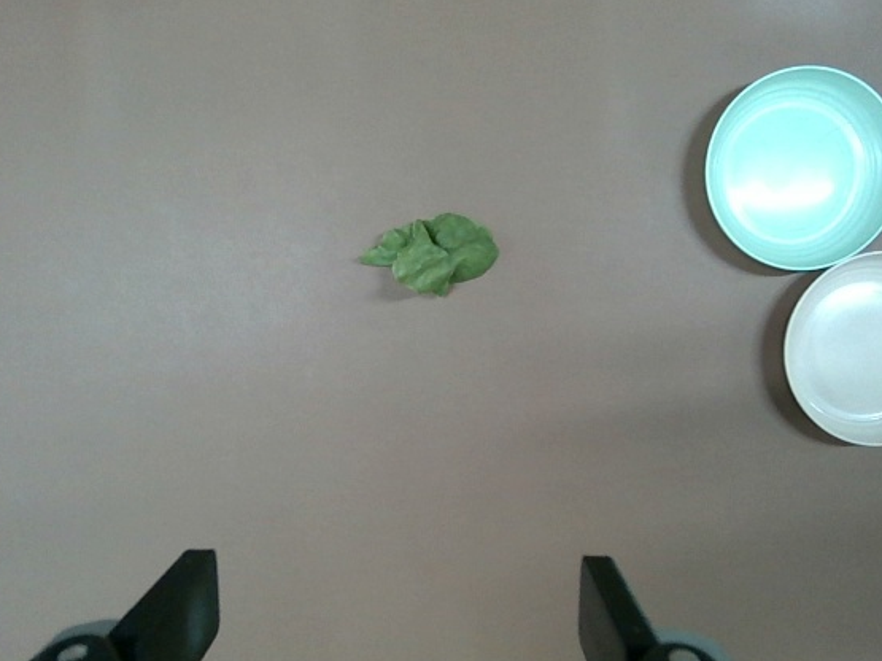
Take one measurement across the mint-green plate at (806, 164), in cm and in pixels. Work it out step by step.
Physical span ~ 19.7 cm
Edge pixels: (805, 67), (805, 269)
Apparent span = 269 - 67 = 202 px
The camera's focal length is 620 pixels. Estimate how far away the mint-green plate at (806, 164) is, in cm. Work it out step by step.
Distance from the camera = focal length * physical span / apparent span = 620 * 19.7 / 202 = 60.5 cm
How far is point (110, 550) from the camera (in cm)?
65.6
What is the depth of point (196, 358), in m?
0.640
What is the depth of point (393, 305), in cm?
63.7
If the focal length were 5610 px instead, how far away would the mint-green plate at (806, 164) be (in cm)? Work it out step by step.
Distance from the camera = focal length * physical span / apparent span = 5610 * 19.7 / 202 = 547.1 cm
